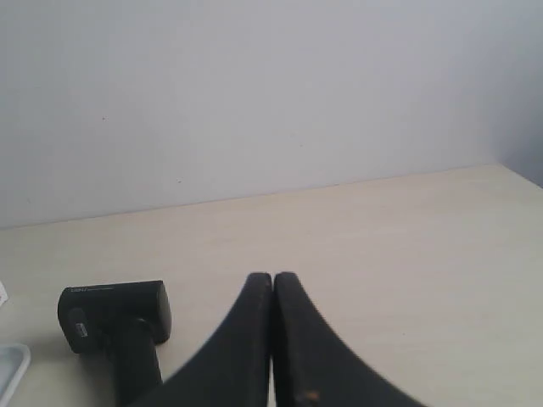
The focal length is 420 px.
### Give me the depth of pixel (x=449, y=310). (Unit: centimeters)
Approximately 41.8 cm.

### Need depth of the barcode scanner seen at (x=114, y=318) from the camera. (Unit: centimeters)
Approximately 39.1 cm.

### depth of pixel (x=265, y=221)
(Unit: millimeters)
Approximately 630 mm.

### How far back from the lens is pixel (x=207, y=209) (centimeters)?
Approximately 69.0 cm.

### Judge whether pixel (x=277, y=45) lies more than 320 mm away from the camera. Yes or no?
Yes.

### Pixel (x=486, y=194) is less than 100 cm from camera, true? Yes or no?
Yes.

